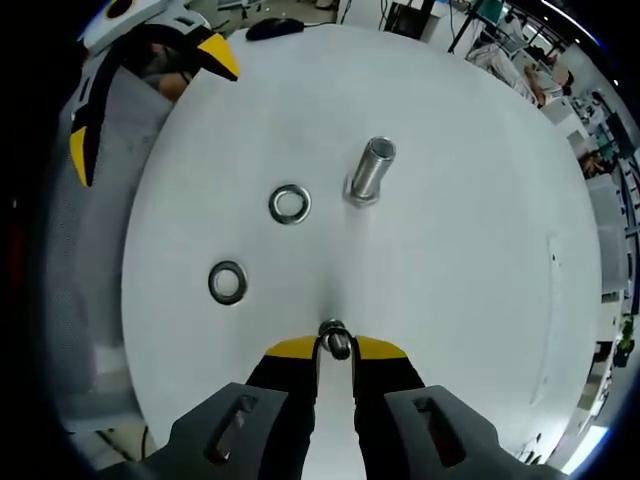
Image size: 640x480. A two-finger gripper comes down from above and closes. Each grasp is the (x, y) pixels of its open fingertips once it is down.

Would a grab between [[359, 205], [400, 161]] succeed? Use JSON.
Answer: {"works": true}

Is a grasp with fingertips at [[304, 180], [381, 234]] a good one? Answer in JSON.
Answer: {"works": false, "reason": "misses"}

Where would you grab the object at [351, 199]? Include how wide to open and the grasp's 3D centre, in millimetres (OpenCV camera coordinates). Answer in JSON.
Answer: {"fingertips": [[342, 162], [394, 189]], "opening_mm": 41, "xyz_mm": [29, -49, 142]}

